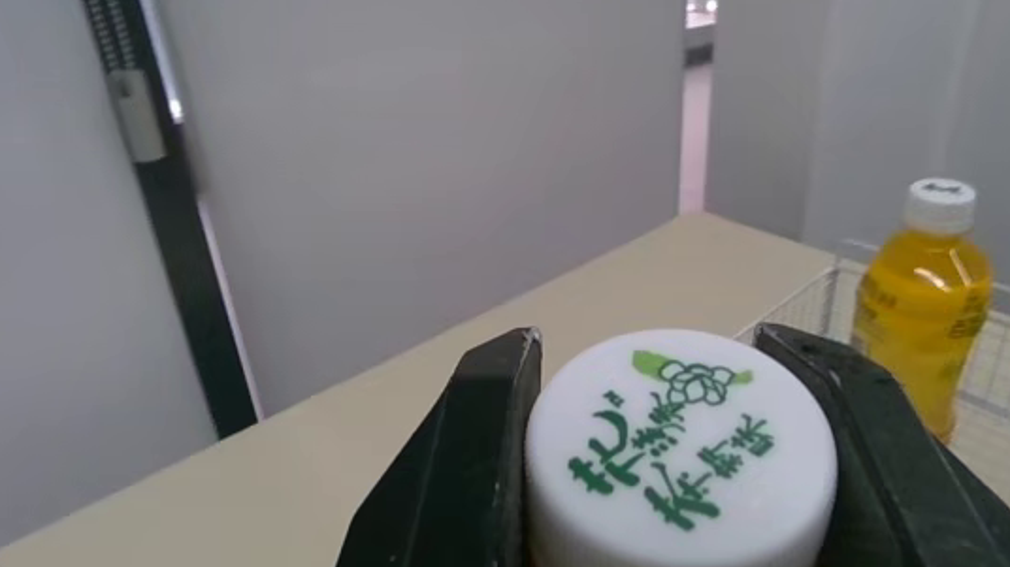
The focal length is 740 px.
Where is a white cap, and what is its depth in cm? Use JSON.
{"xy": [684, 464], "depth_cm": 7.1}
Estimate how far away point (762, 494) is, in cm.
6.8
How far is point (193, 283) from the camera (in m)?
0.724
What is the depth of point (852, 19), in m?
0.913
